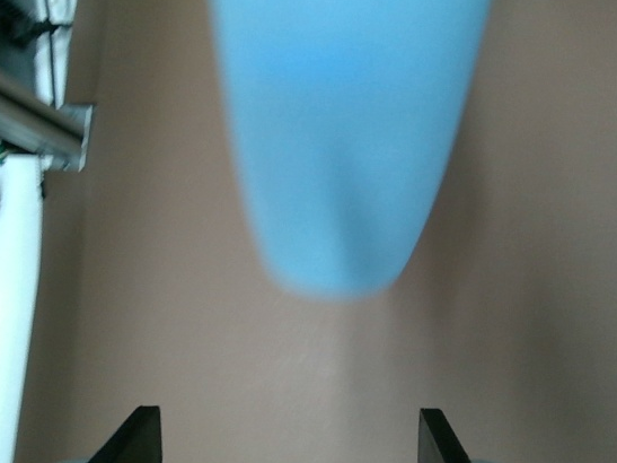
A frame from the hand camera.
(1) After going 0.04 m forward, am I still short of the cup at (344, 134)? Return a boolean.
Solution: true
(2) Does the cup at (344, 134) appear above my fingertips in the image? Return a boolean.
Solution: true
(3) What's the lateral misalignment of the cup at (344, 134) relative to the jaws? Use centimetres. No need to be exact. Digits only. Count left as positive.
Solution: -2
